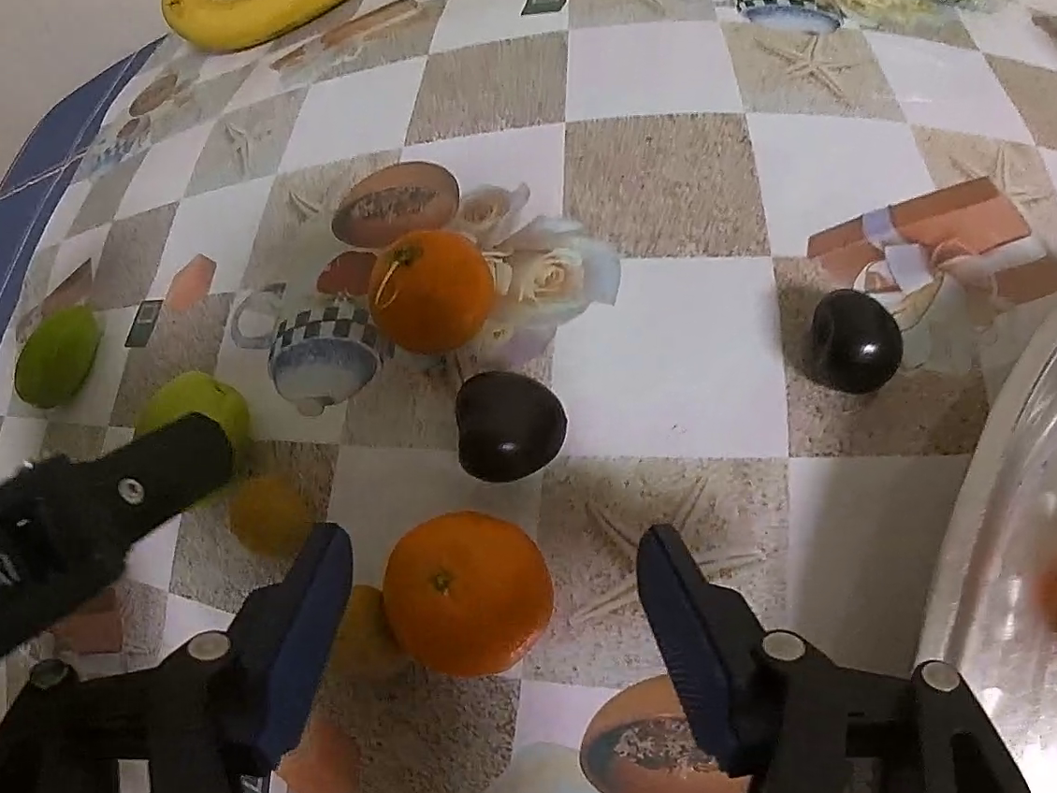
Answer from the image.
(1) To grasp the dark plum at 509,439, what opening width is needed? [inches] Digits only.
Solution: 1.1
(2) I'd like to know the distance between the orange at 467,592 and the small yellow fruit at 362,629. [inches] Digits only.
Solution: 1.4
